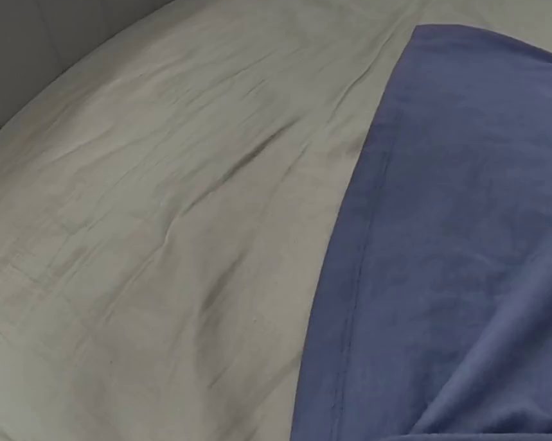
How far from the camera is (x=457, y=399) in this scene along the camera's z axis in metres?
0.112

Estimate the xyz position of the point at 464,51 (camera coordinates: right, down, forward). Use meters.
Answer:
(0.185, -0.192, 0.335)

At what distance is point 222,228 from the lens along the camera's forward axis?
0.206 meters

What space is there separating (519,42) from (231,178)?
38.9 cm

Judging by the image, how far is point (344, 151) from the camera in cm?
23.4

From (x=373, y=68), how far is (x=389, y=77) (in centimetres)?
2.4

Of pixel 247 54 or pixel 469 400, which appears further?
pixel 247 54

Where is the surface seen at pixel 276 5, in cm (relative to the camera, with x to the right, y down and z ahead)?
(-1.6, -34.6, 53.6)

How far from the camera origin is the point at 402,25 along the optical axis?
402 mm

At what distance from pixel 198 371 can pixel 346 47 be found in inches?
13.54

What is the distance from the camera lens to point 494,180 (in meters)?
0.196

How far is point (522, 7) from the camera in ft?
1.613

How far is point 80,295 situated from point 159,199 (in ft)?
0.254

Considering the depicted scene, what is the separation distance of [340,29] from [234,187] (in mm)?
293

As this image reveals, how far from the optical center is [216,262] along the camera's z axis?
0.623 ft

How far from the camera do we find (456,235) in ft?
0.568

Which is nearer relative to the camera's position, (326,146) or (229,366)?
(229,366)

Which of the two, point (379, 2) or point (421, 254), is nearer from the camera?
point (421, 254)

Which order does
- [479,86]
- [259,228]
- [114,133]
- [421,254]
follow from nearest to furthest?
[421,254]
[259,228]
[479,86]
[114,133]

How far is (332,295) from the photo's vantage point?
0.531ft

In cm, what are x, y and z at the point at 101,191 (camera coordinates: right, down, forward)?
(-13.2, -2.7, 26.5)

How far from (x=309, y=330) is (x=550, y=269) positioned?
12.2 cm

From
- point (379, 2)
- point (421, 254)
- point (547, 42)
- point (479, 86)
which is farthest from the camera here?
point (379, 2)
